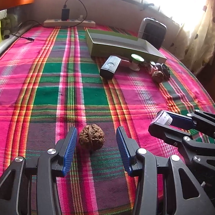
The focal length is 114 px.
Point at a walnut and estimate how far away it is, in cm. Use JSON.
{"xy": [91, 137], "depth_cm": 11.0}
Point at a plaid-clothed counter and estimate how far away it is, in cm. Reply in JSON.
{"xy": [67, 89], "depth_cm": 17.8}
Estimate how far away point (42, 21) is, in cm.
48.6
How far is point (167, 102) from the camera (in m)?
0.207
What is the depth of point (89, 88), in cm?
18.9
